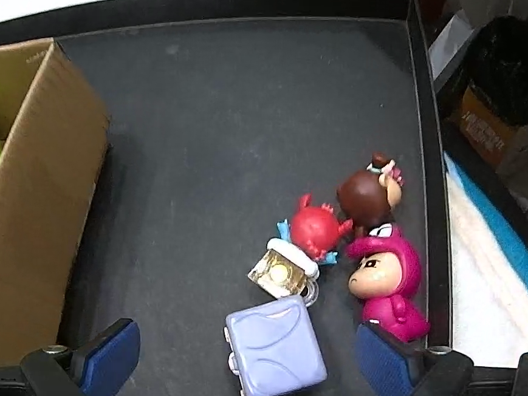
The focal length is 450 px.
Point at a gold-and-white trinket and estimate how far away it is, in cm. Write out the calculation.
Pixel: (282, 272)
Edge pixels: (262, 257), (316, 291)
Span in pixels = √((316 − 262)² + (291 − 257)²) = 64 px
Actual span ≈ 3.6 cm
Distance = focal length × actual span / span in pixels = 450 × 3.6 / 64 = 25.3 cm
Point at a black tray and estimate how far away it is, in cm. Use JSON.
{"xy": [234, 134], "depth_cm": 31.1}
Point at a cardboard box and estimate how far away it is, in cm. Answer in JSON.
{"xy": [34, 206], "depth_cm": 22.2}
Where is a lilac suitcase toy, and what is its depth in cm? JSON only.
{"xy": [274, 349], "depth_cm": 20.9}
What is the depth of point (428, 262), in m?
0.255
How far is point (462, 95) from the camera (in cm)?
65.7
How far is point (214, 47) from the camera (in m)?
0.349
